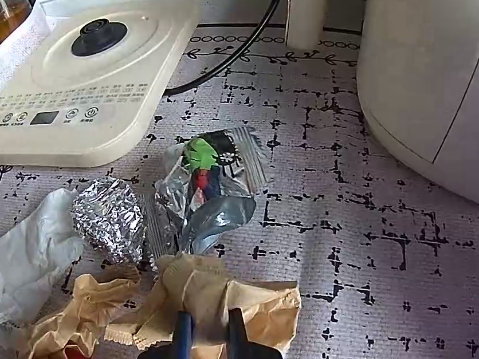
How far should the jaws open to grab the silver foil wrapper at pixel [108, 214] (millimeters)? 38 mm
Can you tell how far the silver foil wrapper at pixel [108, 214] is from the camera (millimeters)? 174 mm
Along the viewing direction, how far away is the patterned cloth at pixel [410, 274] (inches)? 6.8 in
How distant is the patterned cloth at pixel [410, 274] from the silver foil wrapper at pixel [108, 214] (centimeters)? 16.7 cm
